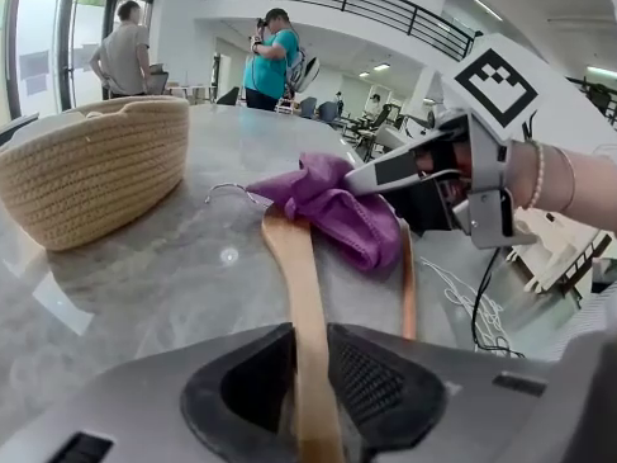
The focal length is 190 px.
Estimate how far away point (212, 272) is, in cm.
12.9
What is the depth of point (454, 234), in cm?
208.5
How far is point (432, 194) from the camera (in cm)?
17.2
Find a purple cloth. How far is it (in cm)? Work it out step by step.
Position in the image: (361, 225)
Edge pixels: (292, 173), (399, 248)
Size in the image = √((399 − 292)² + (248 − 173)²) = 131 px
Actual size ≈ 11.6 cm
Distance from the camera = focal length × actual size / size in the image = 190 × 11.6 / 131 = 16.8 cm
